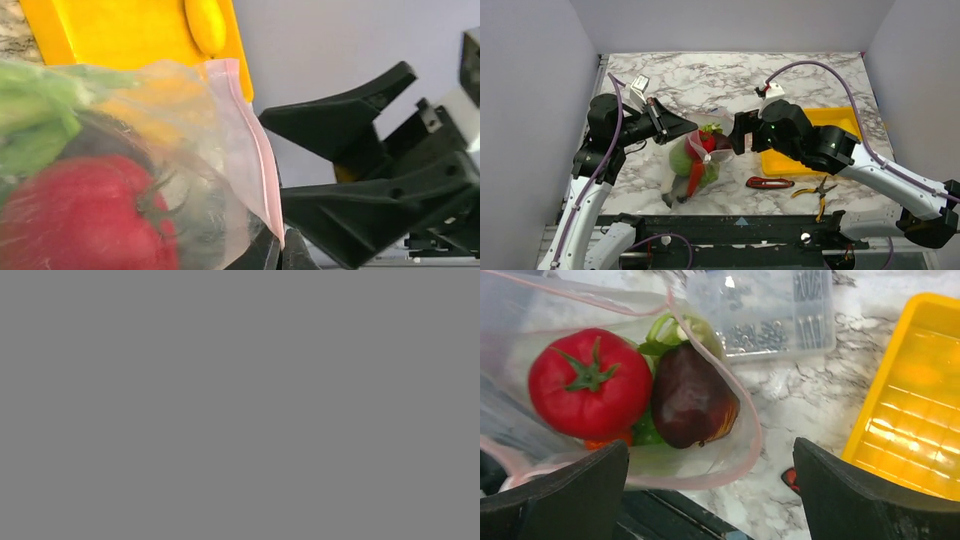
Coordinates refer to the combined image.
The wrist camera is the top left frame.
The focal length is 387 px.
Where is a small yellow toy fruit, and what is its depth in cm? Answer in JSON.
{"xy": [204, 17], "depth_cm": 63.3}
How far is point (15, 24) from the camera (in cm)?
38.8
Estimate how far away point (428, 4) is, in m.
0.713
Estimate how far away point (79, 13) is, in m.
0.456
